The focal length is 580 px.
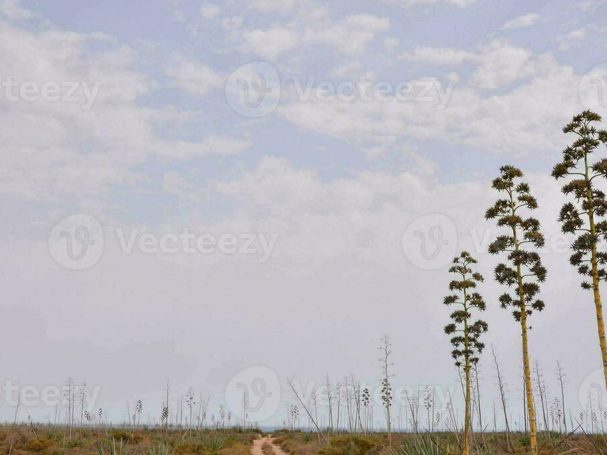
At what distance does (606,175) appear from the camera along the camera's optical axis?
11.1 meters

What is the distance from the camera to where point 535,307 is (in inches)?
516

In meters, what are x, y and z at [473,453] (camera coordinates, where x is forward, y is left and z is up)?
(19.41, -5.82, -7.76)

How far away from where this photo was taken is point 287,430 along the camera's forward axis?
77.6 metres

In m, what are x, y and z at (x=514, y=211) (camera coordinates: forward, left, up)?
(14.01, -5.07, 0.35)

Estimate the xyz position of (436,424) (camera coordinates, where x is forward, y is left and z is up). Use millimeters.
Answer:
(50413, -11832, -17502)

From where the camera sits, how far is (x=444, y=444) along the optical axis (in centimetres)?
1959

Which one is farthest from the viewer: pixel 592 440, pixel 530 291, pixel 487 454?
pixel 487 454

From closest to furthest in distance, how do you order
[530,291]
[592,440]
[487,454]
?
[592,440], [530,291], [487,454]

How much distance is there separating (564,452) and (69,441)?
35214 millimetres

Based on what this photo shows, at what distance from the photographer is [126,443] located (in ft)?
110

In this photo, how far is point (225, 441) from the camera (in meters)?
40.5

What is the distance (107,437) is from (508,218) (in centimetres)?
3121

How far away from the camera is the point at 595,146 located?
11.4 meters

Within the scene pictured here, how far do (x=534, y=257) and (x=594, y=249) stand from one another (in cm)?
244

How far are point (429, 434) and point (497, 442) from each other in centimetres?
1633

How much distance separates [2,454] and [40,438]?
324 inches

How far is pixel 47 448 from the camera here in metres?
30.0

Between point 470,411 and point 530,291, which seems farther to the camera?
point 470,411

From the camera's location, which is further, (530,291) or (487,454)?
(487,454)

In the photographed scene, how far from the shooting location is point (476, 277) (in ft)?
66.1

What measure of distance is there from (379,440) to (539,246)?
73.4 feet
